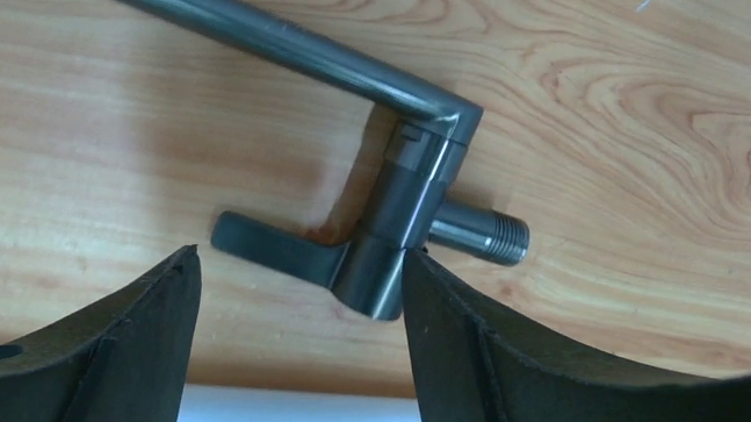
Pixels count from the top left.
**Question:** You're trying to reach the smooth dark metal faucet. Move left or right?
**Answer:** Right, judging by the image.

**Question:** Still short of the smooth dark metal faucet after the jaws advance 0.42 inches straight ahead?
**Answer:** yes

